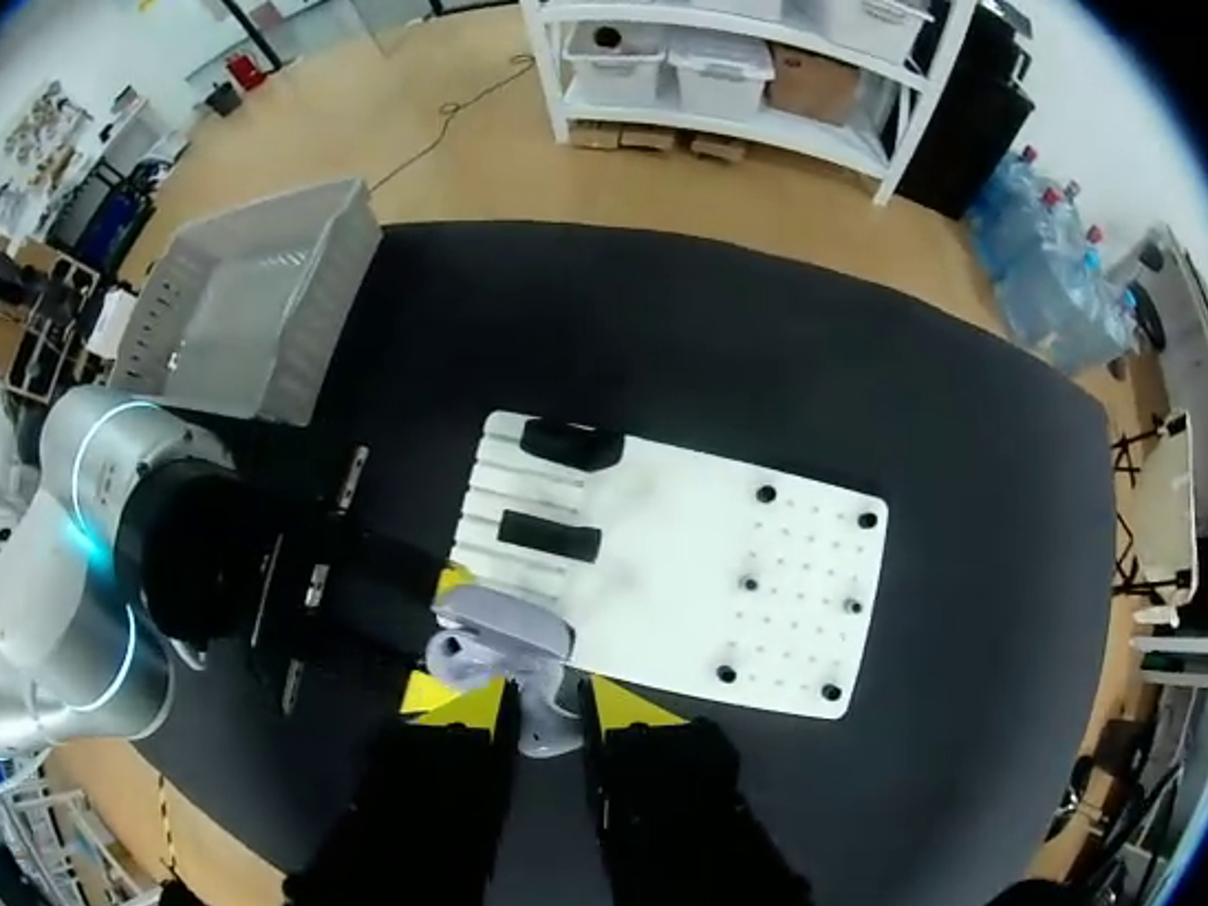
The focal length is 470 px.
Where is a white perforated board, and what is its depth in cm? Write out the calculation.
Location: (710, 585)
Endpoints: (639, 681), (693, 451)
Size in the image = √((693 - 639)² + (681 - 451)²) = 236 px
Real size ≈ 15.5 cm
Distance from the camera = focal length × real size / size in the image = 470 × 15.5 / 236 = 30.9 cm
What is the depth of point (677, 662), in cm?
28.5
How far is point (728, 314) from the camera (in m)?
0.318
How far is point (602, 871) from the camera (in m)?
0.275
